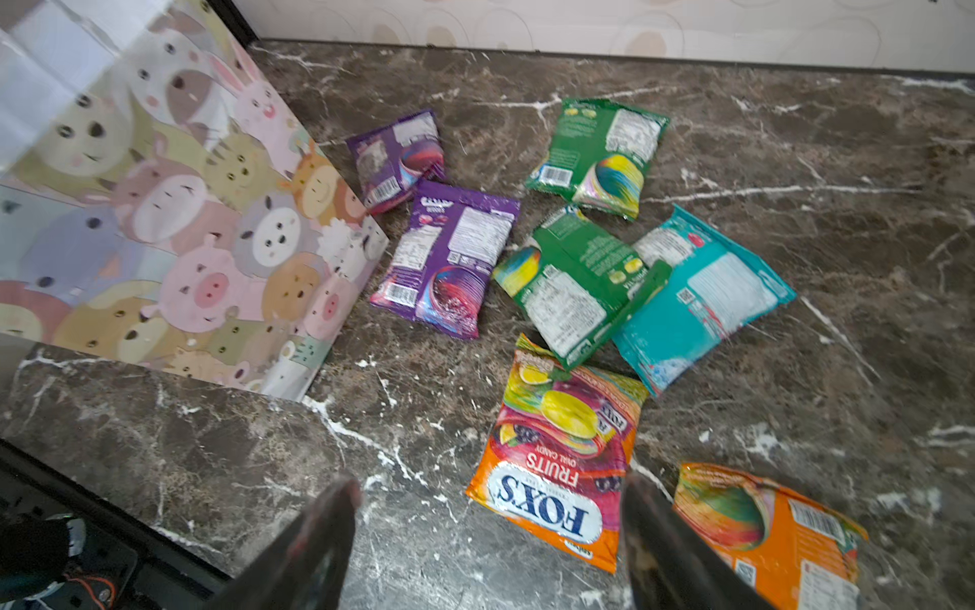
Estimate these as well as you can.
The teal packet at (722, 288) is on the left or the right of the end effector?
Right.
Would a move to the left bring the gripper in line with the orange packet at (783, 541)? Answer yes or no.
No.
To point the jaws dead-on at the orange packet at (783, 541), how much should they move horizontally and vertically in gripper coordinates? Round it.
22 centimetres to the right and 17 centimetres down.
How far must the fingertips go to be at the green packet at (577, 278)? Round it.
26 centimetres.
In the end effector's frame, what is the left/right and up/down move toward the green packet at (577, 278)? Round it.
9 centimetres to the right and 4 centimetres down.
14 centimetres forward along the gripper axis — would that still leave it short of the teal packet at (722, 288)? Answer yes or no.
Yes.
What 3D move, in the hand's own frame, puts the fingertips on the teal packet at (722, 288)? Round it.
22 centimetres to the right, 5 centimetres down and 22 centimetres forward.
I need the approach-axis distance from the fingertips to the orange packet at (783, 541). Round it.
8 centimetres.
